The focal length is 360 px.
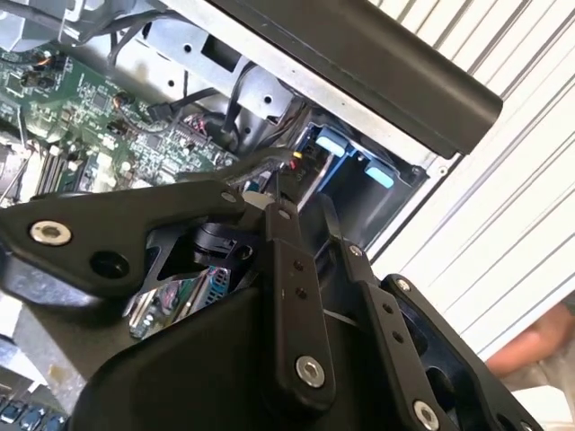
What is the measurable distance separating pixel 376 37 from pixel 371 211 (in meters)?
0.118

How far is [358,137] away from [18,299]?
16.7 centimetres

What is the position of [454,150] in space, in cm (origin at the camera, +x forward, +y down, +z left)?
(17.4, -3.2, -8.2)

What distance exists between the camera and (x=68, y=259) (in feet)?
0.209

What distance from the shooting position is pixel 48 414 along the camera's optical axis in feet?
1.162

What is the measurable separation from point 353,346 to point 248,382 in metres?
0.029

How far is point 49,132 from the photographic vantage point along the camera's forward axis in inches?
13.52

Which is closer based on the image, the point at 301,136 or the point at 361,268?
the point at 361,268

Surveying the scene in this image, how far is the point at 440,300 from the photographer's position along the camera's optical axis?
411mm

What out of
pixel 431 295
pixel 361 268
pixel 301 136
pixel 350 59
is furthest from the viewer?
pixel 431 295

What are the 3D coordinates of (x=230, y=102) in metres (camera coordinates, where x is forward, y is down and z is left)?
(0.240, -0.076, 0.038)

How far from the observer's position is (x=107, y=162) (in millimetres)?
352

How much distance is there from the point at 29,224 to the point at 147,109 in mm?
257

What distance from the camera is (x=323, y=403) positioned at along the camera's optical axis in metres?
0.060

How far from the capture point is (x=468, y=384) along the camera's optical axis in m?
0.085

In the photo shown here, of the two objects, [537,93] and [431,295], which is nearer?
[537,93]

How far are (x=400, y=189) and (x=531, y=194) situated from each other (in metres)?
0.221

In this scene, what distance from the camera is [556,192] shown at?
0.347 meters

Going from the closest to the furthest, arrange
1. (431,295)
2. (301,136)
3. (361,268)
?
(361,268), (301,136), (431,295)

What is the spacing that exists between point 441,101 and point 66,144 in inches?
13.43

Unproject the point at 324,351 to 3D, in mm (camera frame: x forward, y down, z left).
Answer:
(70, 27, -8)

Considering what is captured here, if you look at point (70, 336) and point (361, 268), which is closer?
point (70, 336)

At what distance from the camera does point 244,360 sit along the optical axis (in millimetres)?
68
